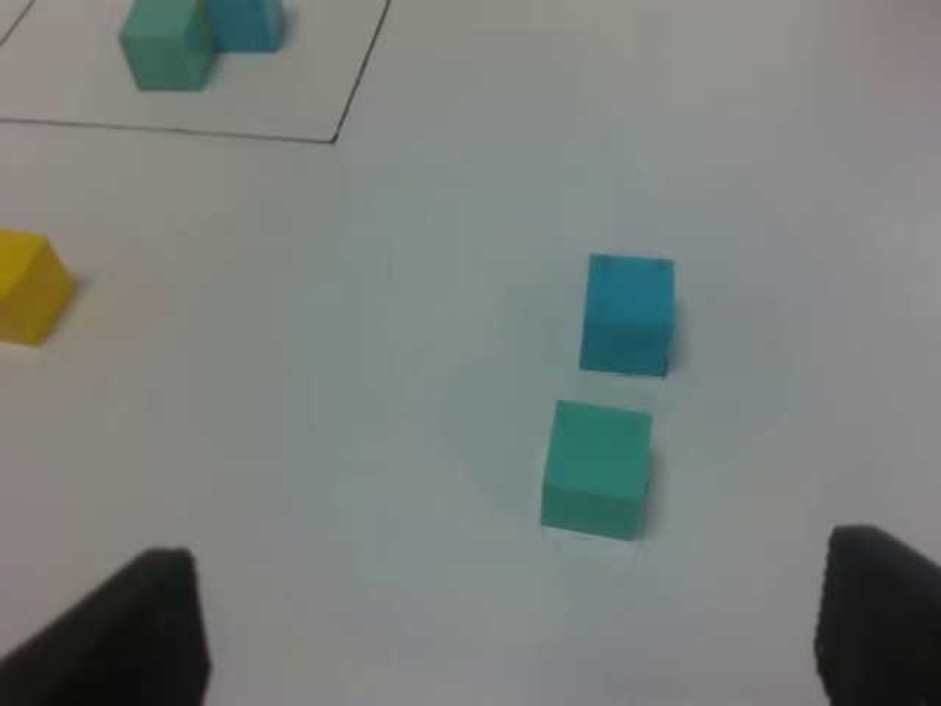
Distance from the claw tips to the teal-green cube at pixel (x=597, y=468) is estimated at 24.4 cm.
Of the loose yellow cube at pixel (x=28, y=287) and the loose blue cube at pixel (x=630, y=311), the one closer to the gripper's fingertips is the loose blue cube.
